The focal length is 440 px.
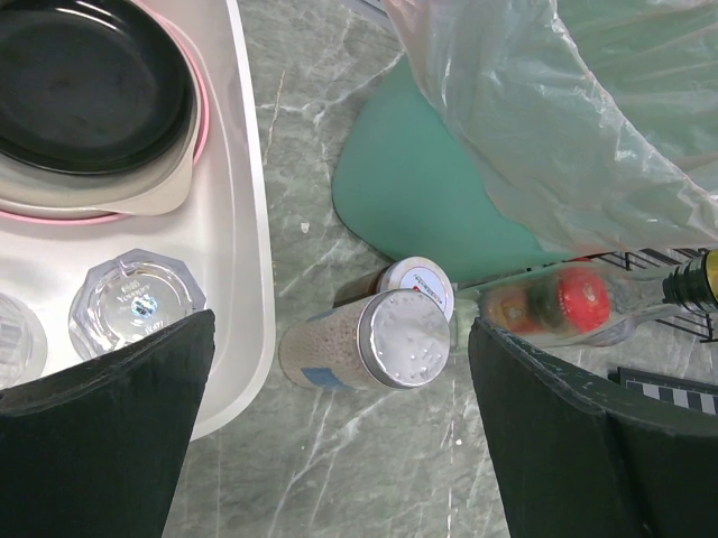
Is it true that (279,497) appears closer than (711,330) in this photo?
Yes

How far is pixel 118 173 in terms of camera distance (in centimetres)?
30.4

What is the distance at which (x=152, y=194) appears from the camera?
0.998 feet

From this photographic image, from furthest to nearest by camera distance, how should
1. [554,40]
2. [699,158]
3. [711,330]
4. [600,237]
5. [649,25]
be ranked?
[711,330] → [649,25] → [699,158] → [600,237] → [554,40]

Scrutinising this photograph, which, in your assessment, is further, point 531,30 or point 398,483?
point 398,483

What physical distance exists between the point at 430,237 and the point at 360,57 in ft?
0.80

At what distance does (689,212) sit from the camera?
0.741 ft

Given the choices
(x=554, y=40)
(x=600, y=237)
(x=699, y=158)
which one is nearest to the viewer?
(x=554, y=40)

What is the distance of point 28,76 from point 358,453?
373mm

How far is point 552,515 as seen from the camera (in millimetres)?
84

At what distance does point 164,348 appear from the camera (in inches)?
4.41

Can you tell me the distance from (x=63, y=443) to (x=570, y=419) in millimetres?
88

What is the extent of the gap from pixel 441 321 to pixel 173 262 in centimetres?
16.1

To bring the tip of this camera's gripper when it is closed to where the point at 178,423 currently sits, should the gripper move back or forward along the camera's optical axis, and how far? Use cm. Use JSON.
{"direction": "back", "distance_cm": 2.9}

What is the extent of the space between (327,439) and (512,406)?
292 millimetres

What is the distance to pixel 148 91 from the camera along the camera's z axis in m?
0.32

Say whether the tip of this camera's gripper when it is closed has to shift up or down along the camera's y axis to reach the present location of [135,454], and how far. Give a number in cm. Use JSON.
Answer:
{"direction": "down", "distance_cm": 2.4}

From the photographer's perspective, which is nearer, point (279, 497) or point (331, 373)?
point (331, 373)

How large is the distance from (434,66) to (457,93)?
2.6 centimetres

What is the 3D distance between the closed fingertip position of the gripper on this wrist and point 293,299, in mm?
237

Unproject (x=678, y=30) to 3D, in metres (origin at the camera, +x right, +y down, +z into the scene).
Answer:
(0.242, -0.182, 0.329)

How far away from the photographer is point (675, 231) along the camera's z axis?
0.789 feet

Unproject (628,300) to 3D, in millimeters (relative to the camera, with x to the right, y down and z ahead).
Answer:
(174, 19, 279)

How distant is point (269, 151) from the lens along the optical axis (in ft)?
1.31

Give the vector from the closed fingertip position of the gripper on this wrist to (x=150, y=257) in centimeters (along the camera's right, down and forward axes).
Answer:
(-11.2, -2.6, 9.9)

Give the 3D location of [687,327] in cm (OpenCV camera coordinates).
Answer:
(52.7, 9.0, 69.4)

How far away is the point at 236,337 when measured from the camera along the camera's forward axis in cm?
31.7
